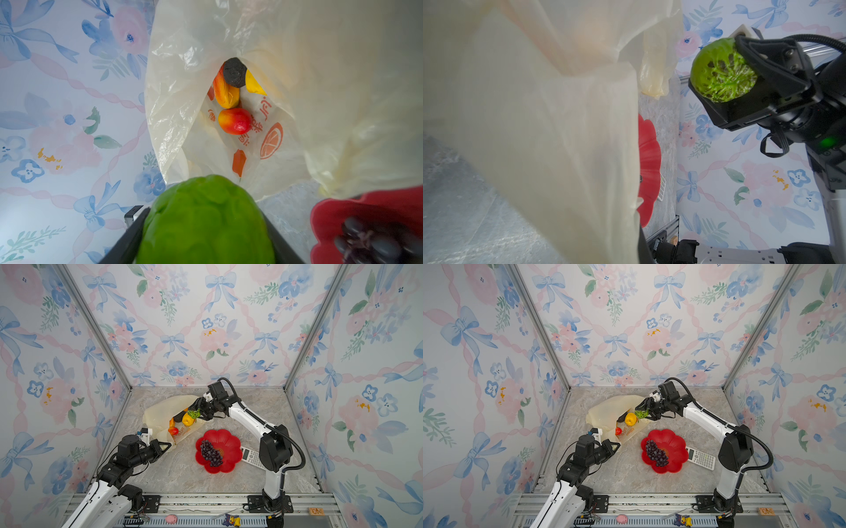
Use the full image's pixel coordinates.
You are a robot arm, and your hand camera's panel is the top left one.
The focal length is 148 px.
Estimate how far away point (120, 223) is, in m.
0.60
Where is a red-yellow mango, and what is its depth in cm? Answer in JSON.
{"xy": [225, 91], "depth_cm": 28.3}
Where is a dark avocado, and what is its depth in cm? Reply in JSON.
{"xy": [235, 72], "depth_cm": 23.8}
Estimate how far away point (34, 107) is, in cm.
42.2
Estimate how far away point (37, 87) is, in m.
0.42
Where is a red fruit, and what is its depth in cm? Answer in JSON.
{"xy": [235, 121], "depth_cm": 28.5}
